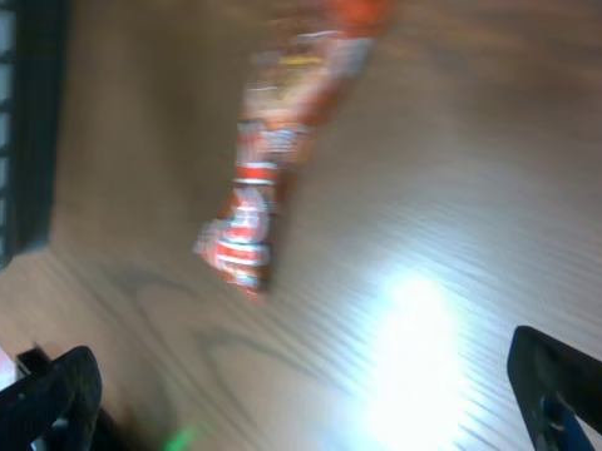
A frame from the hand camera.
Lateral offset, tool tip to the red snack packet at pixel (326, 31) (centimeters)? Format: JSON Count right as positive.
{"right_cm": 1.5}
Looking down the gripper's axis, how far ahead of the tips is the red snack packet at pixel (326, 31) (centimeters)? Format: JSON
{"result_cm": 14.1}
